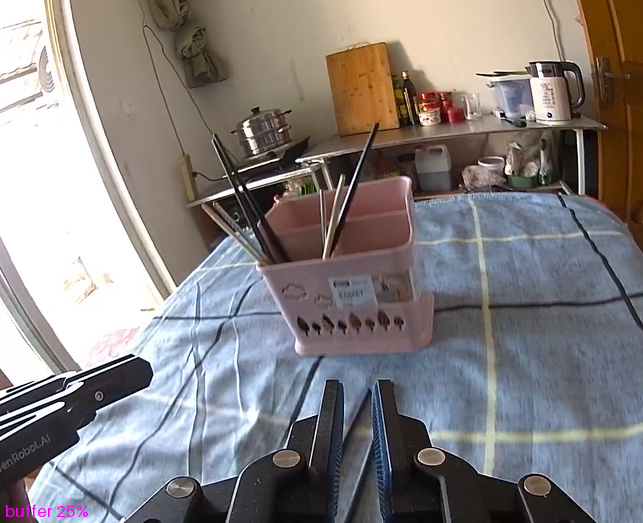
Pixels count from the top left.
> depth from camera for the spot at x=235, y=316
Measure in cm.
46.5
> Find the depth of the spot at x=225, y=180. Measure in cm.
173.0
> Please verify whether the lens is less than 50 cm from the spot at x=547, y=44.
nope
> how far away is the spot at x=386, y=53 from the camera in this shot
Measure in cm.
136.4
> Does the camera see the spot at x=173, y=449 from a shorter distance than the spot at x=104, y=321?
yep
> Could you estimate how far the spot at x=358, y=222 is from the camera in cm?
31.3
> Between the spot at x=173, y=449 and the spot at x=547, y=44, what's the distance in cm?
185.3
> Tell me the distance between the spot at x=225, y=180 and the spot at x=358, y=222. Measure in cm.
156.9
